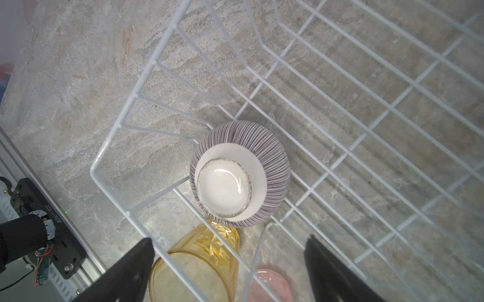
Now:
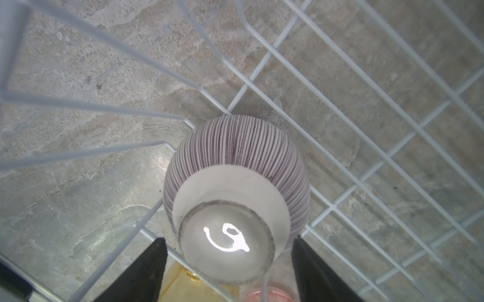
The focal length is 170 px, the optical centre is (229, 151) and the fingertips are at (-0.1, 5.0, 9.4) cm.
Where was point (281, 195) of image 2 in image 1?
[260, 162]
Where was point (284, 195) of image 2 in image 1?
[262, 163]
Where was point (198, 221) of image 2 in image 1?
[209, 170]
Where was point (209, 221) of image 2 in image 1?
[214, 169]
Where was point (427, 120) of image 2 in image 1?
[386, 127]
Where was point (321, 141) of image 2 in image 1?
[305, 143]
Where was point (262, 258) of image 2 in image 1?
[244, 196]
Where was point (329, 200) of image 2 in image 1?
[308, 184]
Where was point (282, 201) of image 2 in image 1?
[260, 166]
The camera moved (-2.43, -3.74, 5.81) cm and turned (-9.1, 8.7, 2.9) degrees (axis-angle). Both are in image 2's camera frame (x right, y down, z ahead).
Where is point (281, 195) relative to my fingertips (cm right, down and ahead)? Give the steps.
In image 1: (260, 162)
Lens distortion: small
Corrected for the turn = (260, 162) rotated by (9.1, -8.7, -2.9) degrees = (234, 134)
Shift in y = 134 - 195 = -61 px
Pixels from centre = 134 - 151 = -17 px
Depth = (focal length × move down - pixels from centre × move ahead) / shift = (170 × (-3.74) - (-17) × 5.81) / (-61) = (-635.8 - (-98.77)) / (-61) = -537.03 / (-61) = 8.8 cm
Right of the camera = (x - centre x) × depth / focal length = (281 - 229) × 8.8 / 170 = 2.7 cm
Down from the camera = (y - centre y) × depth / focal length = (195 - 151) × 8.8 / 170 = 2.3 cm
From the fingertips = (right, down, depth) - fingertips = (2.7, 2.3, 8.8) - (-0.1, 5.0, 9.4) = (2.8, -2.7, -0.6) cm
Between the fingers? no
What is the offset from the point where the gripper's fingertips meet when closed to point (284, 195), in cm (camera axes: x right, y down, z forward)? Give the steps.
In image 1: (262, 163)
Lens distortion: small
Corrected for the turn = (262, 163) rotated by (9.1, -8.7, -2.9) degrees = (236, 135)
Shift in y = 135 - 195 = -60 px
Pixels from centre = 135 - 151 = -16 px
Depth = (focal length × move down - pixels from centre × move ahead) / shift = (170 × (-3.74) - (-16) × 5.81) / (-60) = (-635.8 - (-92.96)) / (-60) = -542.84 / (-60) = 9.0 cm
Right of the camera ≈ 3.0 cm
Down from the camera ≈ 2.2 cm
From the fingertips = (right, down, depth) - fingertips = (3.0, 2.2, 9.0) - (-0.1, 5.0, 9.4) = (3.1, -2.8, -0.4) cm
Between the fingers? no
